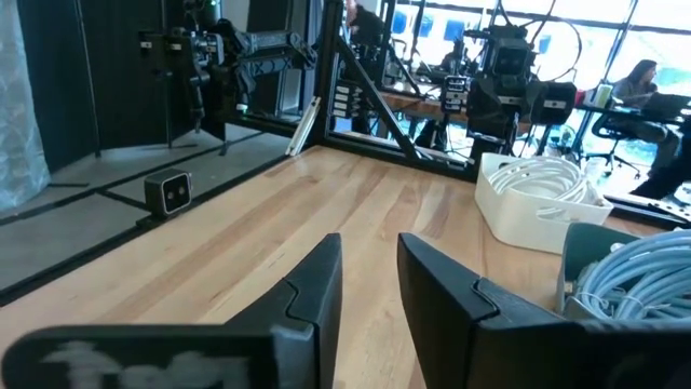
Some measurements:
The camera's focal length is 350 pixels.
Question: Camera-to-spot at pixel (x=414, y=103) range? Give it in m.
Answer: 1.8

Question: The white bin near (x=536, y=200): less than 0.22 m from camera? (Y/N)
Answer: N.

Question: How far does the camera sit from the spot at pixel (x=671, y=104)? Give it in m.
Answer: 2.9

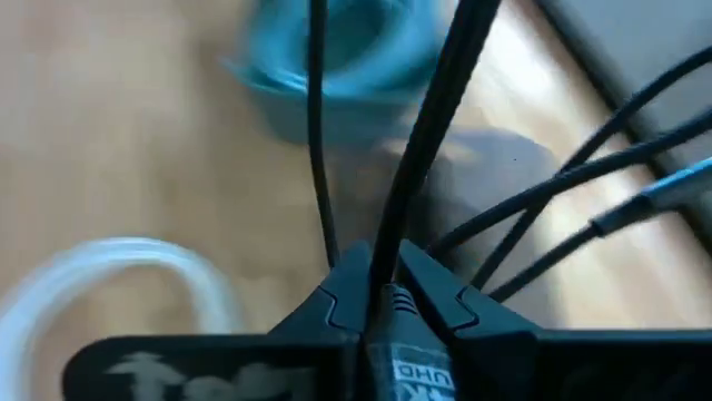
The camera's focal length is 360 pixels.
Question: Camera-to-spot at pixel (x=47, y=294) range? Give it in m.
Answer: 0.2

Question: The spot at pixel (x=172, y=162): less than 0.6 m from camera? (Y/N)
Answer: Y.

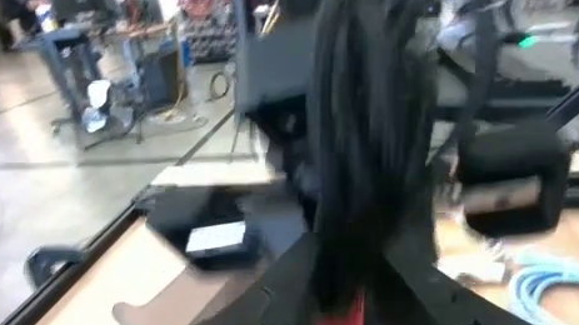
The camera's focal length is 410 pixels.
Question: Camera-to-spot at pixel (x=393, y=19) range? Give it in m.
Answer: 0.1

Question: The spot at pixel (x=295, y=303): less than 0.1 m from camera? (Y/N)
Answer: Y.

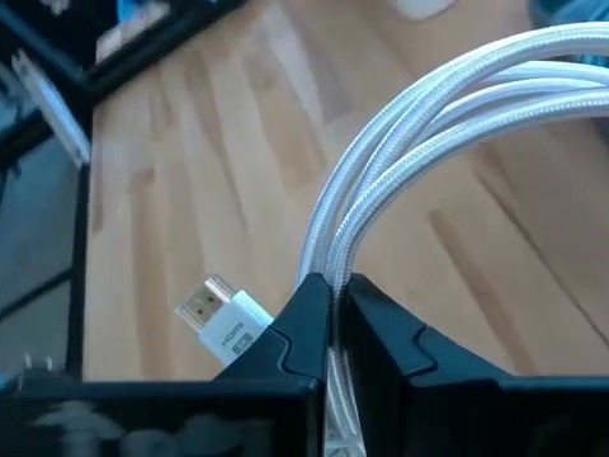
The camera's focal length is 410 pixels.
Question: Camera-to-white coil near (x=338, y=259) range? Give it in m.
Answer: 0.1

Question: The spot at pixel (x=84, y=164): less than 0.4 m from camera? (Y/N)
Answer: N.

